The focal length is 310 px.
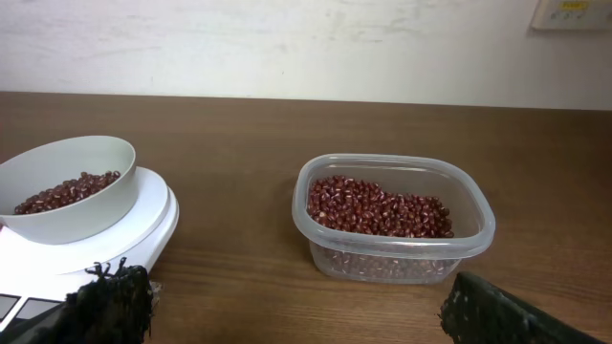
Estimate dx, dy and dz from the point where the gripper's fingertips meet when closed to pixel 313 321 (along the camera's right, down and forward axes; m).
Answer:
(0.008, 0.087, 0.157)

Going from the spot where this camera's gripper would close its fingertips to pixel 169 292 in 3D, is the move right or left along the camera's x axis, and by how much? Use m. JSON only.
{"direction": "left", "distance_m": 0.117}

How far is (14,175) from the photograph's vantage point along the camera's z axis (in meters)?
0.284

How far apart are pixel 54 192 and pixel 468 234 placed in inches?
15.10

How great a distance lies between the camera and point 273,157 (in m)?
0.448

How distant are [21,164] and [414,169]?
1.238 feet

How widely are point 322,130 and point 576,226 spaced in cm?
34.5

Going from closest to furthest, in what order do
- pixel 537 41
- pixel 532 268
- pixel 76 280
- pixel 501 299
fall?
1. pixel 501 299
2. pixel 76 280
3. pixel 532 268
4. pixel 537 41

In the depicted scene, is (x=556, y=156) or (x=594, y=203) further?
(x=556, y=156)

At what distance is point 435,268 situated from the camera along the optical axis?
0.252 metres

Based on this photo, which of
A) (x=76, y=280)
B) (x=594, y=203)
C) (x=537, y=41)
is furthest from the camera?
(x=537, y=41)

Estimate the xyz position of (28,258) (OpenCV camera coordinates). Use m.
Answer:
(-0.231, 0.073, 0.258)

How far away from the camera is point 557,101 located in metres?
0.587

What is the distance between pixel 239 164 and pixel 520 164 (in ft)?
1.300

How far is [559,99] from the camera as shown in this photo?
0.584m

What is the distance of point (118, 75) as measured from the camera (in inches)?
24.15

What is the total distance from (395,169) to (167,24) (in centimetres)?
48.9

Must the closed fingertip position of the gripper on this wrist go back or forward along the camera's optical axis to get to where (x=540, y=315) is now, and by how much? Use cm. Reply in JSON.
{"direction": "back", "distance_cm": 3.0}

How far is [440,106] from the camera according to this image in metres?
0.594

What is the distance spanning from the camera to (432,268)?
0.833ft

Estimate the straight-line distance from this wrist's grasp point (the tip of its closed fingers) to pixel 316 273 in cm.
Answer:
20.3

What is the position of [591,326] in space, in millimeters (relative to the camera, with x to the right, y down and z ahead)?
(232, 125, 249)

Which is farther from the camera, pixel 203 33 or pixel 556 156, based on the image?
pixel 203 33

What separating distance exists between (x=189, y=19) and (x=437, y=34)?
0.435 metres

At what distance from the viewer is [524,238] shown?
0.325 metres

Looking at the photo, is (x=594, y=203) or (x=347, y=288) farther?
(x=594, y=203)

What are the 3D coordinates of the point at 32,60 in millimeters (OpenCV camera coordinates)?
(-535, -219, 607)
